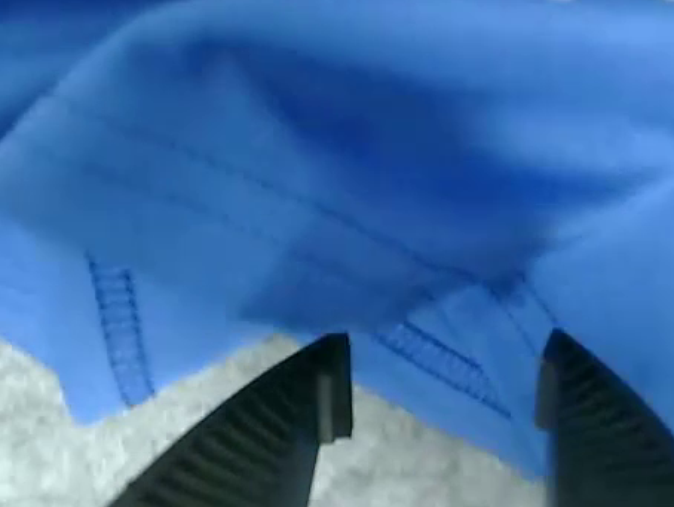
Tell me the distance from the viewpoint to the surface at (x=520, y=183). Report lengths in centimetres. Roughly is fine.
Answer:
around 12 centimetres
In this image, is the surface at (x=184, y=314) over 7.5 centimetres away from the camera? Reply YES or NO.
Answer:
YES
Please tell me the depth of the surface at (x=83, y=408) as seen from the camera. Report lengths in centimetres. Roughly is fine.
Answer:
around 14 centimetres
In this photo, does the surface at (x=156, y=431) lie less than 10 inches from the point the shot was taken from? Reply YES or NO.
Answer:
YES
